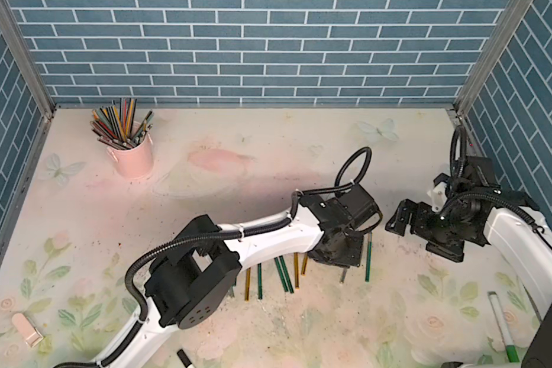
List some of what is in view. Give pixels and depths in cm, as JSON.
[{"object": "pink eraser", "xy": [30, 334], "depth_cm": 81.5}, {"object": "pink metal pencil cup", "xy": [136, 162], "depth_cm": 102.4}, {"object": "coloured pencils bundle", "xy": [114, 123], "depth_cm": 100.0}]
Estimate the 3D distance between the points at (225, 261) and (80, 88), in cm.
86.3
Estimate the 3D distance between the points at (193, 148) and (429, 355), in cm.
69.8
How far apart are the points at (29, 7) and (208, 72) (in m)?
0.457
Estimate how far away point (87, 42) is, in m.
1.108
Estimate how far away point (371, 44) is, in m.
1.113
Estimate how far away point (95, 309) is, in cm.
87.7
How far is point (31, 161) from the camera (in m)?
1.172
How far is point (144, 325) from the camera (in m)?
0.589
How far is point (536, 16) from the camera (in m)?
0.973
